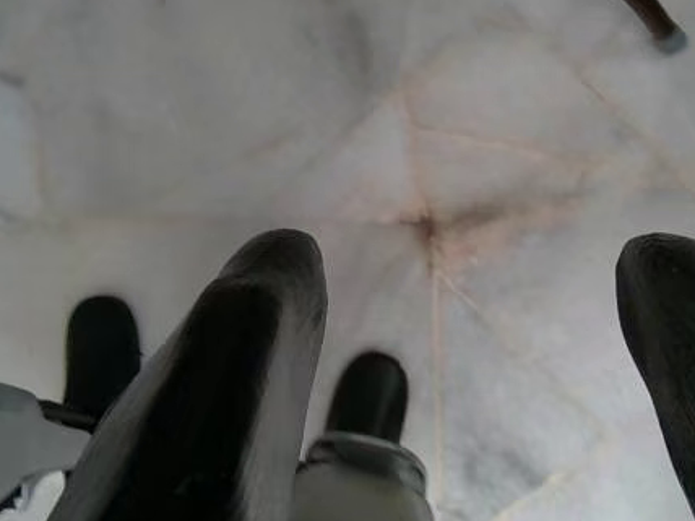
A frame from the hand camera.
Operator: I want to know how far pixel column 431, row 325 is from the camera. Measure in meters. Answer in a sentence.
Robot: The image puts pixel column 431, row 325 at a depth of 0.638 m.
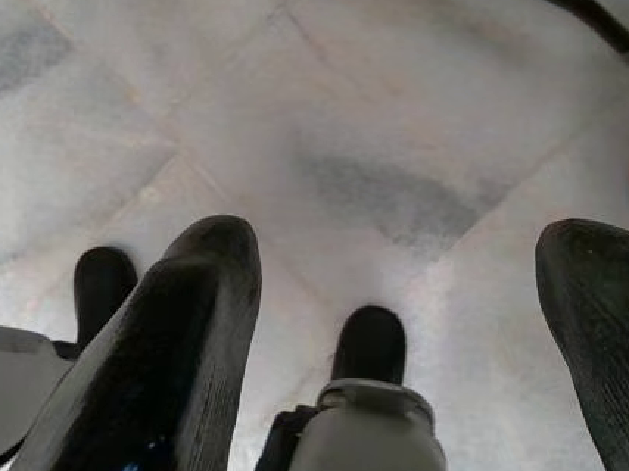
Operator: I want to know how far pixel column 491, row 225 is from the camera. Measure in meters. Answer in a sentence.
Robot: The image puts pixel column 491, row 225 at a depth of 0.623 m.
